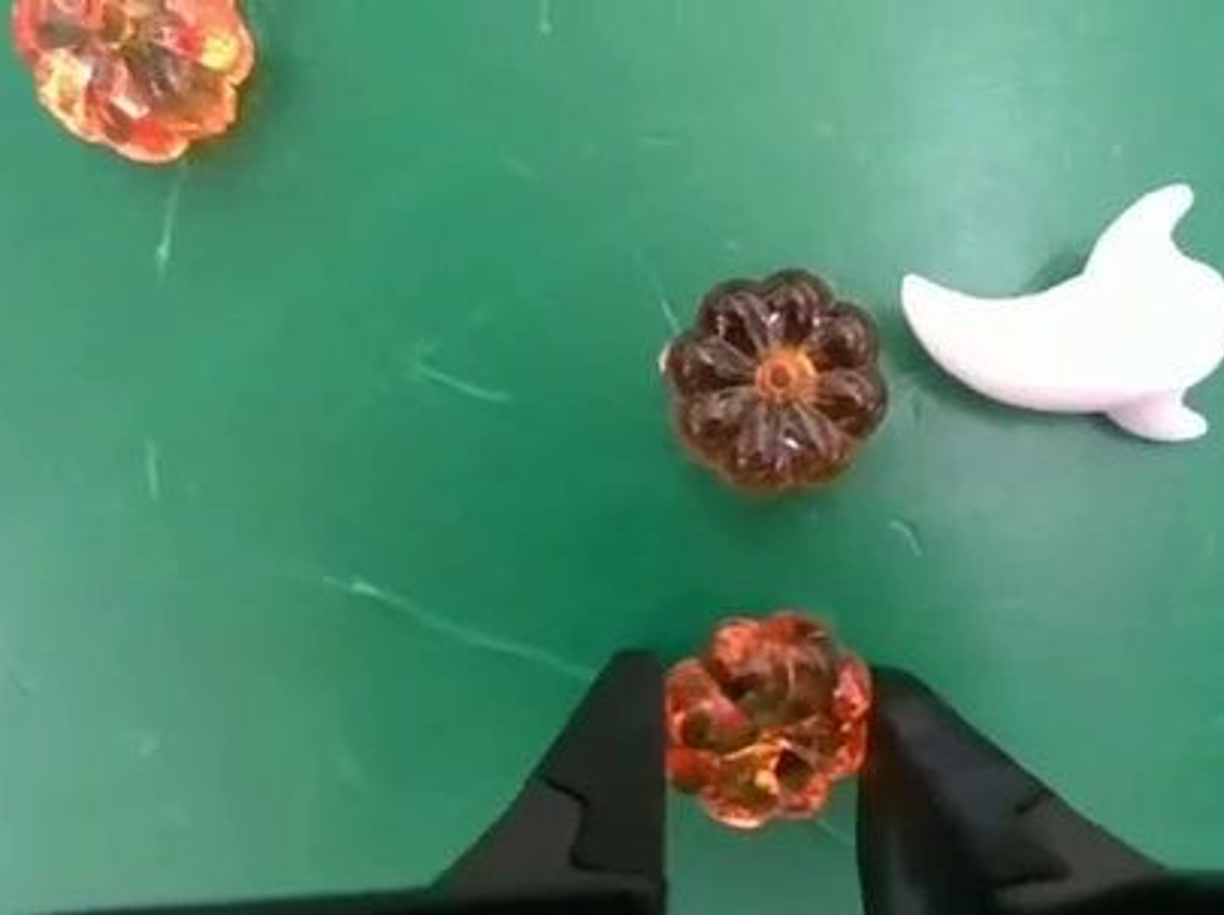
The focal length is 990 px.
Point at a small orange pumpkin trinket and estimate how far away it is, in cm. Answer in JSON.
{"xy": [772, 690], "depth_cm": 9.7}
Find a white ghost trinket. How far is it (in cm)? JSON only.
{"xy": [1101, 345], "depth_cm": 10.6}
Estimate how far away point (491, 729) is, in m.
0.123
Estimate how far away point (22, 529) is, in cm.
12.3
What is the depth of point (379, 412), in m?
0.119
